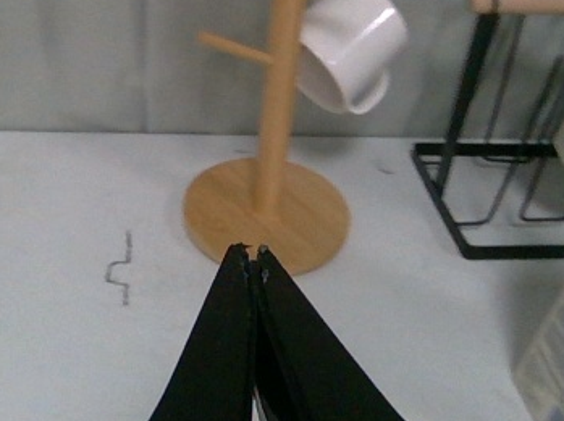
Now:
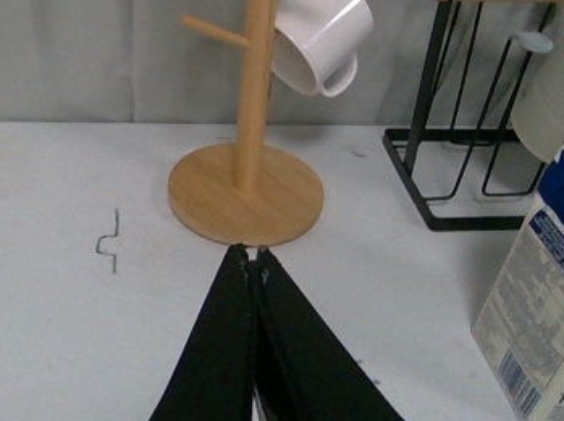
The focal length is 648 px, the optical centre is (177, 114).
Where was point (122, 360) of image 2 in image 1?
[132, 407]
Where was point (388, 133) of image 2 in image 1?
[417, 147]
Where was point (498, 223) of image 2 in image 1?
[538, 252]
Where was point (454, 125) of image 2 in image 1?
[489, 139]
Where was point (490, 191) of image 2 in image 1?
[529, 215]
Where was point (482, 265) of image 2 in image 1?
[522, 301]
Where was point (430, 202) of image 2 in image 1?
[464, 227]
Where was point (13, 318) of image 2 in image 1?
[16, 356]
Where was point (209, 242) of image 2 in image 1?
hidden
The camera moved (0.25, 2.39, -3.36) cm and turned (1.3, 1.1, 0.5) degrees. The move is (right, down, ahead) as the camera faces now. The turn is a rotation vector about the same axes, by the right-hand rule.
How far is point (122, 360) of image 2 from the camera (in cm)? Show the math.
Same point in image 1: (132, 407)
Lens distortion: small
Without the rotation = (132, 407) rotated by (-1.3, -1.1, -0.5) degrees = (122, 426)
Shift in y = 426 − 360 = 66 px
Pixels from centre = 426 − 114 = 312 px
Depth = (focal length × move down − pixels from centre × move ahead) / shift = (648 × 2.39 − 312 × (-3.36)) / 66 = (1548.72 − (-1048.32)) / 66 = 2597.04 / 66 = 39.3 cm
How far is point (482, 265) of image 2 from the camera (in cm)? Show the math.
Same point in image 1: (522, 301)
Lens distortion: small
Without the rotation = (522, 301) rotated by (-1.3, -1.1, -0.5) degrees = (510, 312)
Shift in y = 312 − 265 = 47 px
Pixels from centre = 312 − 114 = 198 px
Depth = (focal length × move down − pixels from centre × move ahead) / shift = (648 × 2.39 − 198 × (-3.36)) / 47 = (1548.72 − (-665.28)) / 47 = 2214 / 47 = 47.1 cm
